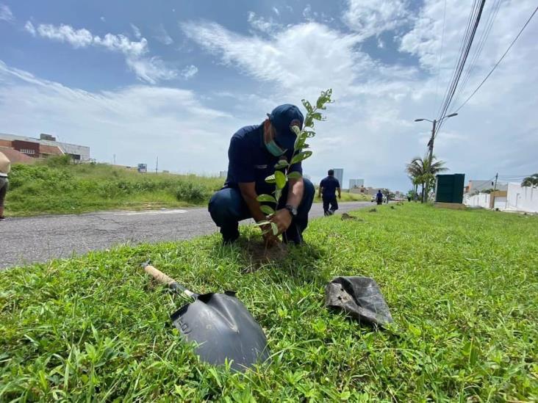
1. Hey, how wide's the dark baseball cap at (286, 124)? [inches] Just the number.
6.0
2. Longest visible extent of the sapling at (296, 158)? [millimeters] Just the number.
712
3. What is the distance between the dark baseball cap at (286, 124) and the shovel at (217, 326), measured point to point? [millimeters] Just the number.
978
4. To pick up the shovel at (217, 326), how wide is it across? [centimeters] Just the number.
21.5
